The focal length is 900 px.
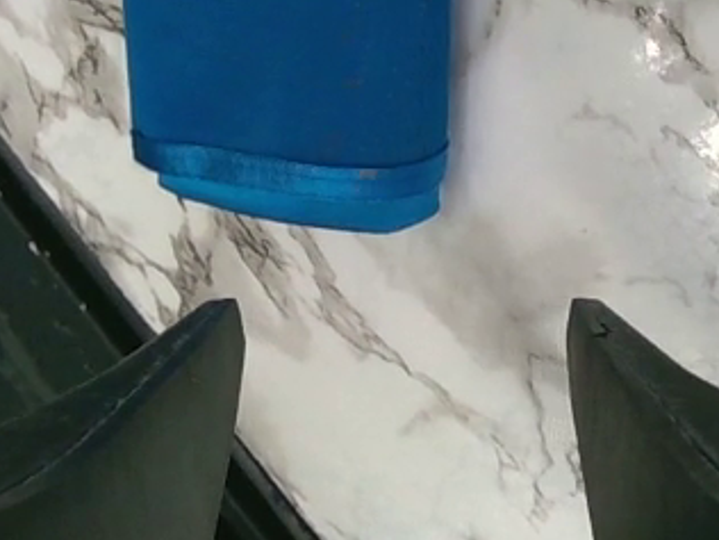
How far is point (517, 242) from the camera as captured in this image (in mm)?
223

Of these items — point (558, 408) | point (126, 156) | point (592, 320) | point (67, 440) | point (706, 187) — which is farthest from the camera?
point (126, 156)

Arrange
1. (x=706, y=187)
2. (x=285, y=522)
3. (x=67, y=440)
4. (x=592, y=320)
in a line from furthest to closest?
(x=285, y=522), (x=706, y=187), (x=592, y=320), (x=67, y=440)

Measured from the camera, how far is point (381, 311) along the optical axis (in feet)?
0.84

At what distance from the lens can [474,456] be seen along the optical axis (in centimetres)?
27.0

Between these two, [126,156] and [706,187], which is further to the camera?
[126,156]

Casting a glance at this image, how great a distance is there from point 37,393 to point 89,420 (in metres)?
0.28

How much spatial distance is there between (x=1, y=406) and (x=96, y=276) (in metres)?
0.10

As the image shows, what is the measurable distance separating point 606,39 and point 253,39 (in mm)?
78

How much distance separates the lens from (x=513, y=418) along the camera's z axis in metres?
0.25

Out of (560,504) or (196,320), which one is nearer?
(196,320)

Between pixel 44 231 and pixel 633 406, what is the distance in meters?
0.26

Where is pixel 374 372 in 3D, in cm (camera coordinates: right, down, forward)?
(0.5, 3.0, 27.1)

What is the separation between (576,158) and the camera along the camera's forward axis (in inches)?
8.02

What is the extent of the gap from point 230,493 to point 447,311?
13.6 cm

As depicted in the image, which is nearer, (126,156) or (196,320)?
(196,320)

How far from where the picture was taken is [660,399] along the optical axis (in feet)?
0.32

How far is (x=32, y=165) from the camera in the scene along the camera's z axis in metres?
0.29

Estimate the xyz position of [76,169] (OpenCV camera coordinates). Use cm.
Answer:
(-8.7, -3.2, 28.4)

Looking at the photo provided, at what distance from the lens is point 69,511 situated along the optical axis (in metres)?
0.08

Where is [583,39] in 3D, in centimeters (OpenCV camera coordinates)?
(4.9, -5.0, 18.8)

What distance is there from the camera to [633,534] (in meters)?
0.10

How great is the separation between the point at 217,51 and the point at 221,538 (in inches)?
8.00
